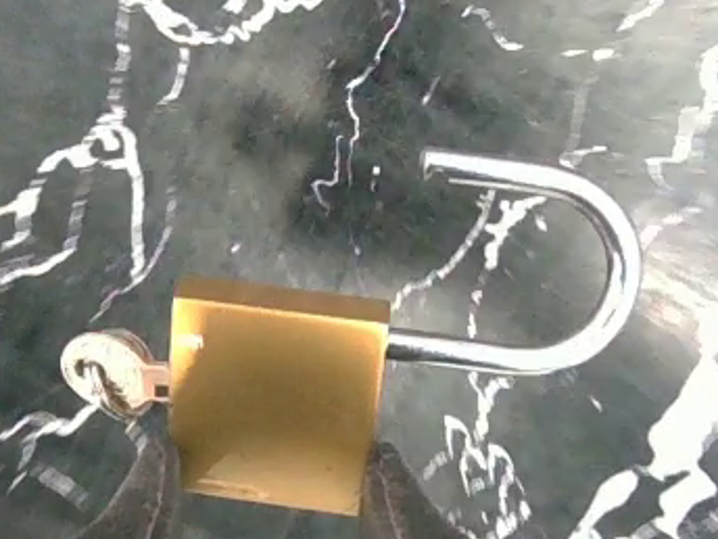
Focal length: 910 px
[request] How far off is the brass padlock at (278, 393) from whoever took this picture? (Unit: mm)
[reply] Around 132 mm.
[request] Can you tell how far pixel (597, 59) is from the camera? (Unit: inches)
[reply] Around 7.3 in.
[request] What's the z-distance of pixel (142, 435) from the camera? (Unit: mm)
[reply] Around 233 mm.
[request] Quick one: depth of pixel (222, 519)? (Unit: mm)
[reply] Around 241 mm.
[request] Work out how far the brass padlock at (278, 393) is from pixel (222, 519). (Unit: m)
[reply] Around 0.123 m.
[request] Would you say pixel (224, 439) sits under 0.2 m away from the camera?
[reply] Yes.
